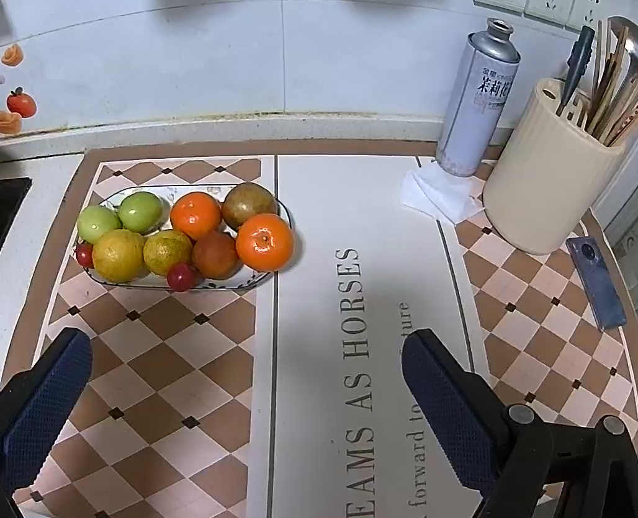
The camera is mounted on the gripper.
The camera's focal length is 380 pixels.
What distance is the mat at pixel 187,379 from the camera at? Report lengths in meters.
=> 0.375 meters
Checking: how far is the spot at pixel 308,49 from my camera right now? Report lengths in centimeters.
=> 46.7 centimeters
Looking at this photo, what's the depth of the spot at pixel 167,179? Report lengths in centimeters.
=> 52.6 centimeters
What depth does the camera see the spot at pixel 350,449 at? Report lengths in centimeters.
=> 35.3 centimeters
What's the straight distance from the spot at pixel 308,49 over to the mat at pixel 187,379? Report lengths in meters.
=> 0.443 meters
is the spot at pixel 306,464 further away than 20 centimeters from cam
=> yes
